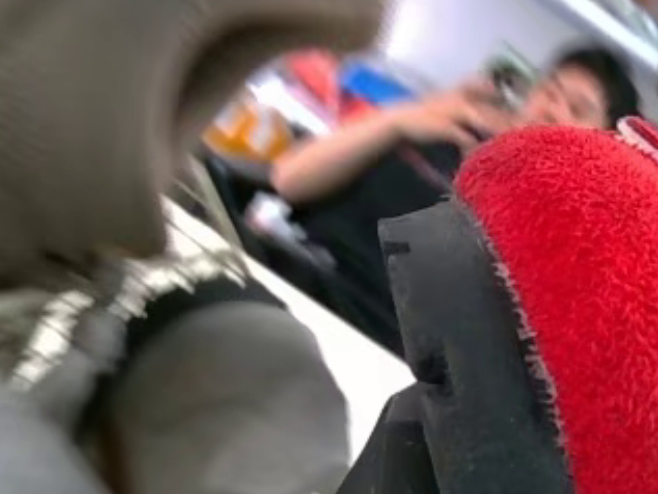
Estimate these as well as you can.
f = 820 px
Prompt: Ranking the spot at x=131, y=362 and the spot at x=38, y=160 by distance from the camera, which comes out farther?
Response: The spot at x=131, y=362.

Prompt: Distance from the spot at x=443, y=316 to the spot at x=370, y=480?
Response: 0.02 metres.

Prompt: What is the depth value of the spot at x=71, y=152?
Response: 0.18 metres.

